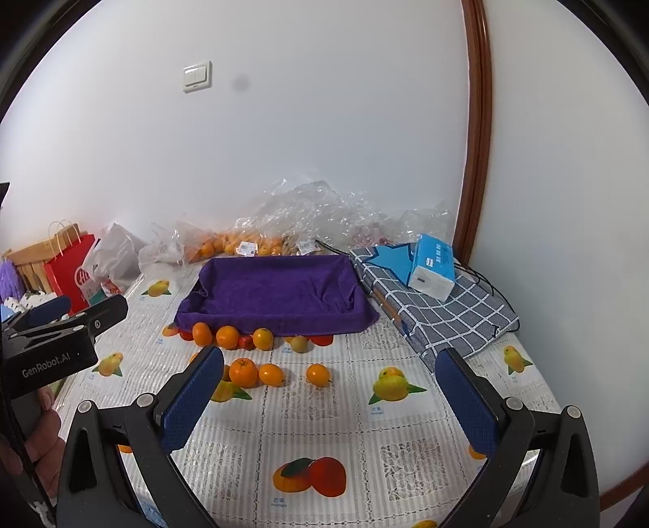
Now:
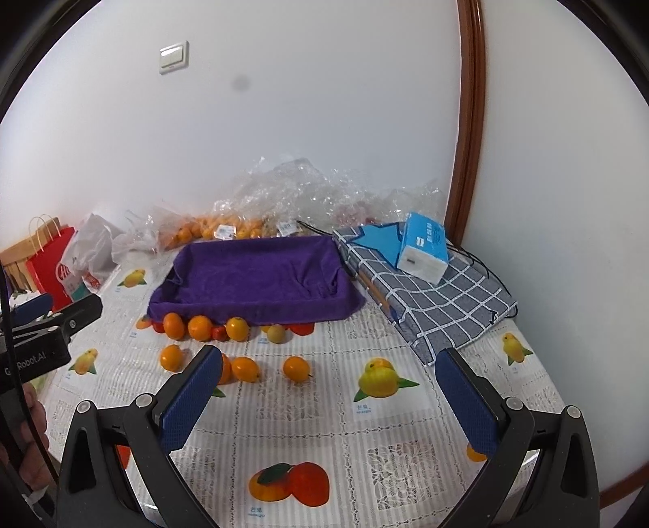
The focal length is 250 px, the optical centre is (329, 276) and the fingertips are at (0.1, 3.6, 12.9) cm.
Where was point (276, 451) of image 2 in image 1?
[299, 447]
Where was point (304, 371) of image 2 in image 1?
[325, 377]
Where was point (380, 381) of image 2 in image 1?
[392, 387]
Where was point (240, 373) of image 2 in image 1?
[266, 378]
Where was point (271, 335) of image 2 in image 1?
[294, 345]
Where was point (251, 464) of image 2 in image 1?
[276, 459]
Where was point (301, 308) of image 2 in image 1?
[321, 321]
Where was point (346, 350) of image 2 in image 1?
[362, 359]
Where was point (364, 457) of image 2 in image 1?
[378, 453]
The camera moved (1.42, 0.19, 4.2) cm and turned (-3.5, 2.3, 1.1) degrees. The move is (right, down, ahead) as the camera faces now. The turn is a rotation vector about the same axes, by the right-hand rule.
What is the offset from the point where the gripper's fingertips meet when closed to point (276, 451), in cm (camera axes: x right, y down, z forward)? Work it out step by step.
In image 1: (299, 447)
Lens distortion: too large to triangulate
Estimated depth ≈ 22.0 cm
Right of the camera ≈ -5.7 cm
Down from the camera ≈ 19.1 cm
Offset = (right, down, depth) - fingertips = (-5.7, 19.1, 22.0) - (0.1, 3.6, 12.9) = (-5.8, 15.5, 9.1) cm
Would the fingertips close on that exact spot? no
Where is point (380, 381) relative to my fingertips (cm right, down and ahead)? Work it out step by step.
In image 1: (392, 387)
Lens distortion: too large to triangulate
Estimated depth ≈ 29.9 cm
Right of the camera ≈ 6.7 cm
Down from the camera ≈ 13.5 cm
Offset = (right, down, depth) - fingertips = (6.7, 13.5, 29.9) - (0.1, 3.6, 12.9) = (6.6, 9.9, 17.0) cm
Would the fingertips close on that exact spot? no
